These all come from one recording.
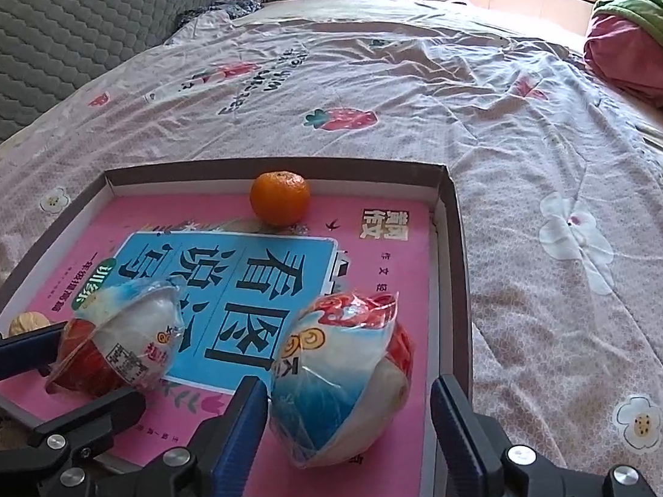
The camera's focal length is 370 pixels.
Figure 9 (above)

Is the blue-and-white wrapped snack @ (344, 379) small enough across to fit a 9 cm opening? Yes
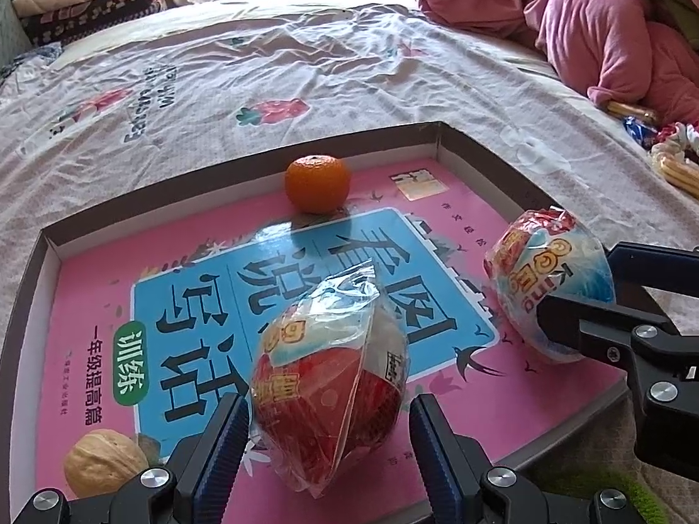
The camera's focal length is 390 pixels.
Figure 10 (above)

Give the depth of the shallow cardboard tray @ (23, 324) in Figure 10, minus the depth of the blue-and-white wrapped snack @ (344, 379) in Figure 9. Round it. 5 cm
